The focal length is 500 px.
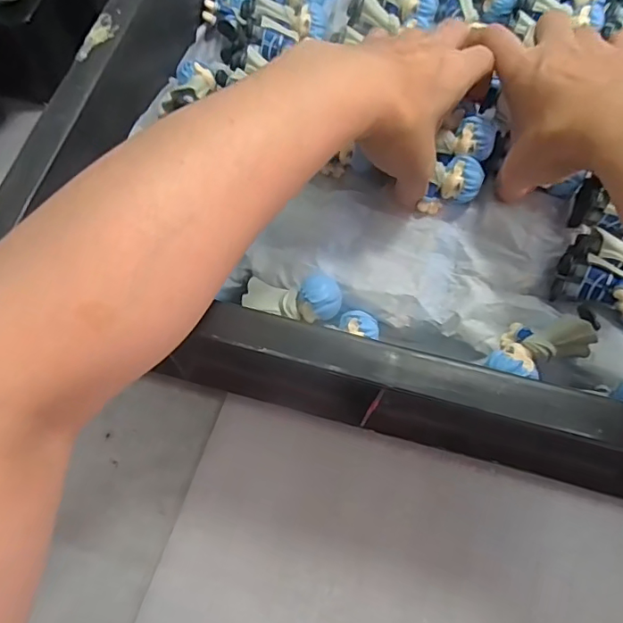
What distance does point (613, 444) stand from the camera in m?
0.213

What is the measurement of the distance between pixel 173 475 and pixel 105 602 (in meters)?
0.082

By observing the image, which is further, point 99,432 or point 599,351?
point 99,432

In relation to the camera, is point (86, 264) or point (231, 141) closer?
point (86, 264)

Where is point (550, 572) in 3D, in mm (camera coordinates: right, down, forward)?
(145, 160, 298)

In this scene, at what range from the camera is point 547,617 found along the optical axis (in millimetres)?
289

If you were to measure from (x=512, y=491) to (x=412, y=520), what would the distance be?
6.8cm

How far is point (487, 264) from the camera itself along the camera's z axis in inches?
12.69

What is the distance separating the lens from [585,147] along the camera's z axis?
25.4 cm

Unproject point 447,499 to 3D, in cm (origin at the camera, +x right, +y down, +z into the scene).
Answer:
(8.6, 12.1, 31.5)

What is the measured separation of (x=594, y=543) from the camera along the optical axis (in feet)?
0.992

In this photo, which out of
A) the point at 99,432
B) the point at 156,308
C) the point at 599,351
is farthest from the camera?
the point at 99,432

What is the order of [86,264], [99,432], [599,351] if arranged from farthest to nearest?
1. [99,432]
2. [599,351]
3. [86,264]

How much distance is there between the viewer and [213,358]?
331 mm

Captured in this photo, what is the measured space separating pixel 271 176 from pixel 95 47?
175 millimetres

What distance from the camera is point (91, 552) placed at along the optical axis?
29.6 centimetres

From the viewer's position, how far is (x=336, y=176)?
0.354m

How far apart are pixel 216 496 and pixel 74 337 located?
19.1 centimetres

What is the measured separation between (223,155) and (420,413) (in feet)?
0.660

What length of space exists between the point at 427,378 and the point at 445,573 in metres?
0.159

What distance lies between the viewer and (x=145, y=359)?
7.50 inches

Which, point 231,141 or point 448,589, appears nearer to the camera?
point 231,141

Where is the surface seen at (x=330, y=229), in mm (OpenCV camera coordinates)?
(11, -51, 333)
